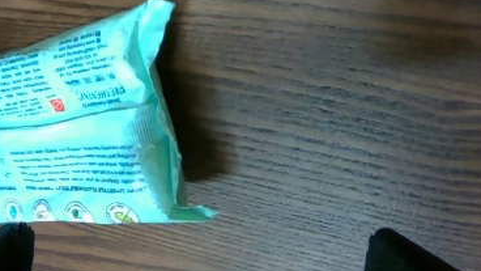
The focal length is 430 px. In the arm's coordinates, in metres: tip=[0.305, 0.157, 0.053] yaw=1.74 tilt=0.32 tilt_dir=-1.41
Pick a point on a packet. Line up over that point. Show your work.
Packet: pixel (62, 135)
Where the gripper would land: (258, 123)
Offset right in the picture ≈ -0.066 m
Offset up in the picture ≈ -0.005 m
Picture right, in the arm's axes = (cos(yaw), sin(yaw)) = (cos(1.74), sin(1.74)) = (-0.168, 0.986)
Picture up, in the arm's axes = (-sin(yaw), cos(yaw)) = (-0.986, -0.168)
Move = offset right * picture right + offset up * picture up = -0.066 * (-0.168, 0.986) + (-0.005) * (-0.986, -0.168) = (0.016, -0.064) m
New position = tip + move = (0.305, 0.157) + (0.016, -0.064) = (0.321, 0.093) m
Distance to move = sqrt(0.016^2 + (-0.064)^2) = 0.066 m
Lined up already (within 0.02 m)? 0.066 >= 0.02, so no
